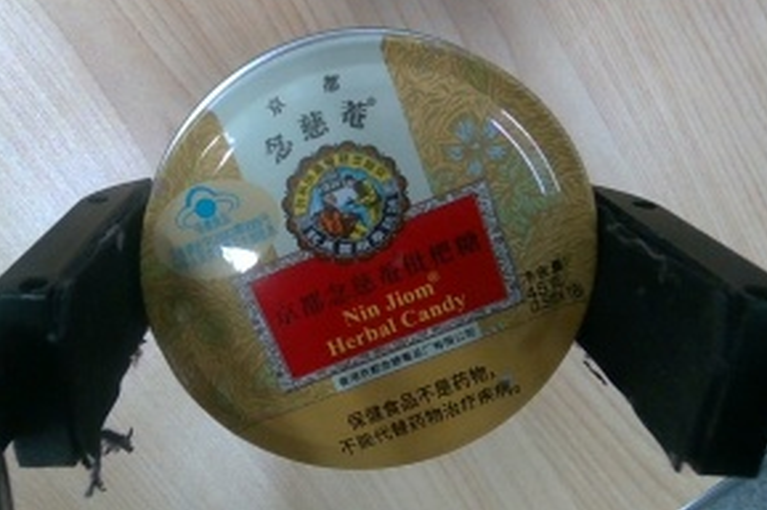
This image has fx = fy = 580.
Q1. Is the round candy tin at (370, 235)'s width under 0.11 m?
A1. yes

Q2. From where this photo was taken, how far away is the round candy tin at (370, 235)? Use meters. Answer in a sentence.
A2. The camera is separated from the round candy tin at (370, 235) by 0.080 m.

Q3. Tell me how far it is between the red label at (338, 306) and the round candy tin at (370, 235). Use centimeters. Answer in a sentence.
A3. The 3D distance between the red label at (338, 306) and the round candy tin at (370, 235) comes to 1.1 cm.

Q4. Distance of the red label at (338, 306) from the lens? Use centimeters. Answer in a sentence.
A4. From where the picture was taken, the red label at (338, 306) is about 8.2 cm away.

